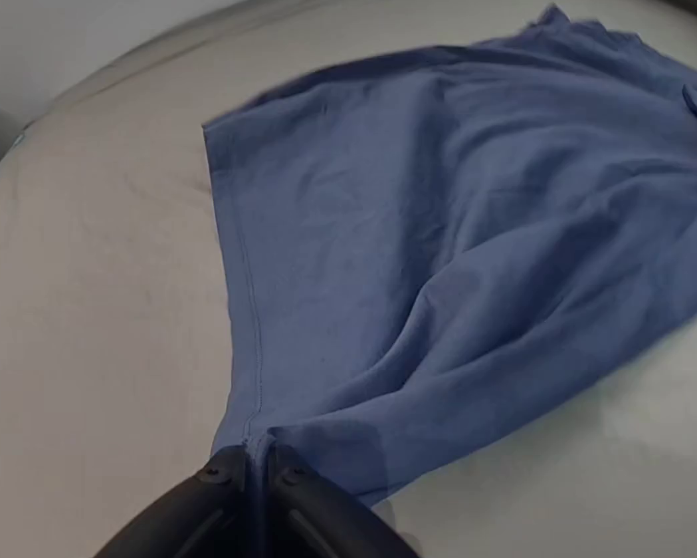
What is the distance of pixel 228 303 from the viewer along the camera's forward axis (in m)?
0.232

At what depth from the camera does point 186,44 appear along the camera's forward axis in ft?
2.474

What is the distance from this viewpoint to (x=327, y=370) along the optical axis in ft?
0.597

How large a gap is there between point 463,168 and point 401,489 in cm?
20.5

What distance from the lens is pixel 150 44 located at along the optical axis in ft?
2.933

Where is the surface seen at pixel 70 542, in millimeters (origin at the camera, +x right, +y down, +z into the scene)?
(-150, 157, 140)

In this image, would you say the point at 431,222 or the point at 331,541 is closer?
the point at 331,541

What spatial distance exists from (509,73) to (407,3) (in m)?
0.464

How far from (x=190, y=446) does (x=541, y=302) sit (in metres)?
0.196

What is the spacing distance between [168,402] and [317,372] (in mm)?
94

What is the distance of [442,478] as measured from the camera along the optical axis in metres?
0.155

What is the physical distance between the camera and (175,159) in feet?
1.233

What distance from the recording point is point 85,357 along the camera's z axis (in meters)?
0.222

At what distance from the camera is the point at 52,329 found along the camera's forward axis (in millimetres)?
244

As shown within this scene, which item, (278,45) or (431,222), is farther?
(278,45)

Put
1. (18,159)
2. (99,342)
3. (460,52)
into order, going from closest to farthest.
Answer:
1. (99,342)
2. (460,52)
3. (18,159)

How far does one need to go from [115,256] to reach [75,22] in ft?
3.601

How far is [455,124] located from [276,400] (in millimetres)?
251

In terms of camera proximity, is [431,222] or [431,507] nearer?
[431,507]

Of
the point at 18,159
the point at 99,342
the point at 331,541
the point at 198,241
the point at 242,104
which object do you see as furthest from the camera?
the point at 18,159

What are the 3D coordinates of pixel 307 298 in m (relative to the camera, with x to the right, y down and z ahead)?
(-0.023, 0.011, 0.214)

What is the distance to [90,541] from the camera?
0.141m

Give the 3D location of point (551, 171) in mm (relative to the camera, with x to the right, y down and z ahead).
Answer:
(145, -73, 239)
